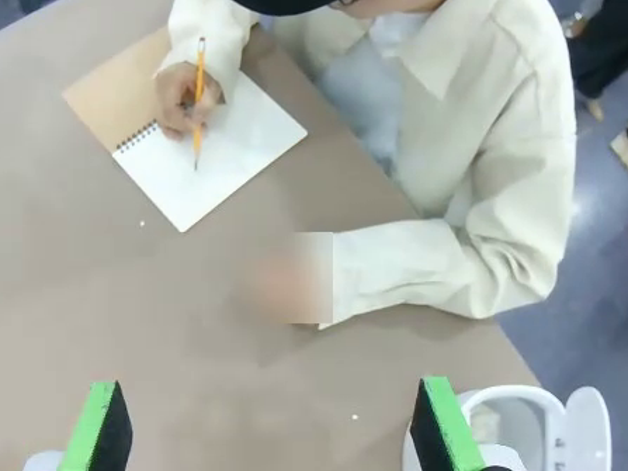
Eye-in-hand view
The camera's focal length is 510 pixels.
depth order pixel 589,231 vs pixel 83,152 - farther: pixel 589,231
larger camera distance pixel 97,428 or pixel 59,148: pixel 59,148
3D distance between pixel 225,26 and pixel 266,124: 14.5 centimeters
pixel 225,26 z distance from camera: 62.7 centimeters
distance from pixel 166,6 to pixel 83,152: 27.7 centimeters
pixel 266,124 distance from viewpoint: 64.4 centimeters
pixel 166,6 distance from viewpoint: 70.7 centimeters
